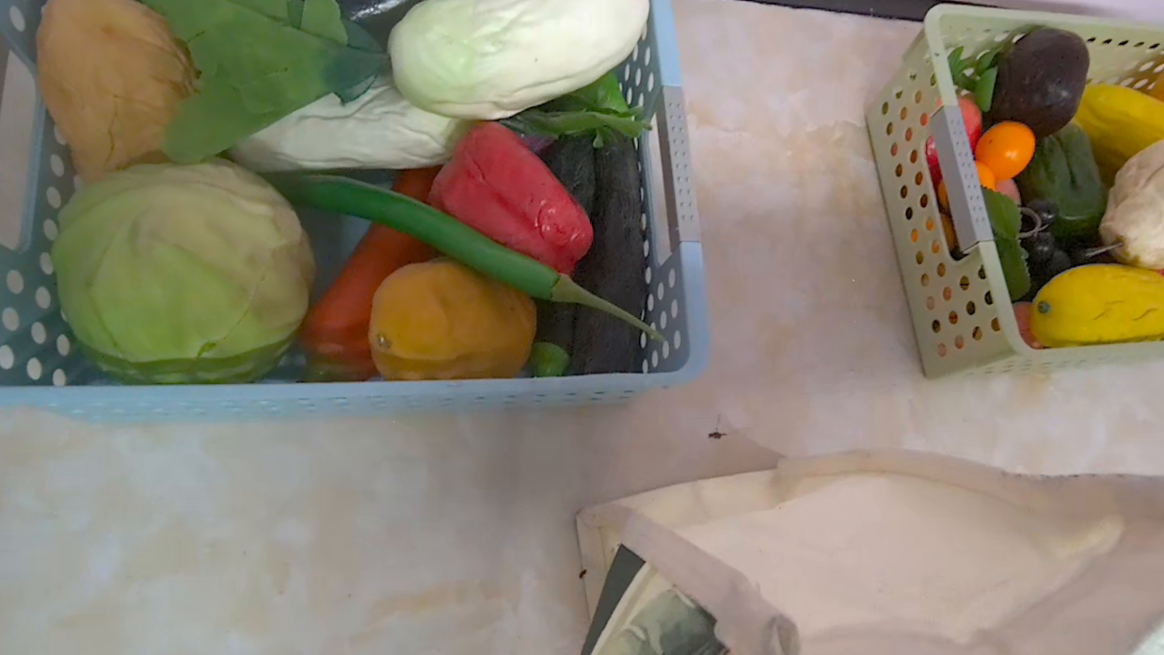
- For someone facing the lens head-on, which arm, left or right, would have to reach across their body to touch the cabbage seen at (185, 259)?
- left
- After trading the spots of the cabbage and the red pepper seen at (500, 188), which way would the red pepper seen at (500, 188) have moved in the picture, right or left?
- left
